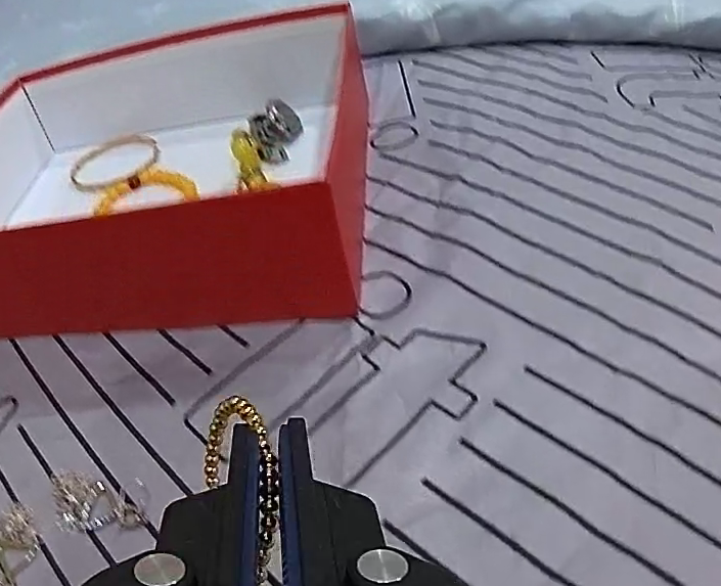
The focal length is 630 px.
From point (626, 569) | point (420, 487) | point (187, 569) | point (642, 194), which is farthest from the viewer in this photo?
point (642, 194)

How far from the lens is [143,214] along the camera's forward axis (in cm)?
21.4

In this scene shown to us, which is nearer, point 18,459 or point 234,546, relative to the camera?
point 234,546

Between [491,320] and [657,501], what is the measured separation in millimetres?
95

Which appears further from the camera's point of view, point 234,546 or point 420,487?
point 420,487

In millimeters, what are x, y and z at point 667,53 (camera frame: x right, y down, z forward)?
(215, -160, 376)

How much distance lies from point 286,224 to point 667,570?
0.17 meters

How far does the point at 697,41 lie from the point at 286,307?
0.34 meters

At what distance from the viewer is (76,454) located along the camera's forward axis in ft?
0.73

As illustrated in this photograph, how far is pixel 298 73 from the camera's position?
1.195 feet

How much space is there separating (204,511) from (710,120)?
1.112ft

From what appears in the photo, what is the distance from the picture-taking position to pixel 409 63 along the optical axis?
397 mm

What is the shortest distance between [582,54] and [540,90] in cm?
6.1

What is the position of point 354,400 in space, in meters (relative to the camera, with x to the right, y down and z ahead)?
(-0.002, 0.038, 0.225)

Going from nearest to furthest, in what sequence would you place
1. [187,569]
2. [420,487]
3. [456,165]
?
[187,569] → [420,487] → [456,165]

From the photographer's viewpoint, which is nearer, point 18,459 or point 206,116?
point 18,459

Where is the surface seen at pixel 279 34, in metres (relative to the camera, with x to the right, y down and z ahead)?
(-0.044, -0.151, 0.347)

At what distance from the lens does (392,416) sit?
0.22m

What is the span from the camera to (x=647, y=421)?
19.7cm

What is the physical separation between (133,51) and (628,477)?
35.1cm

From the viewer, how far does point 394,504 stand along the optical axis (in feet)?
0.64

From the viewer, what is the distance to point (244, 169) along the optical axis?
12.41 inches

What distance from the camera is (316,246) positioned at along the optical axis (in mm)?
226
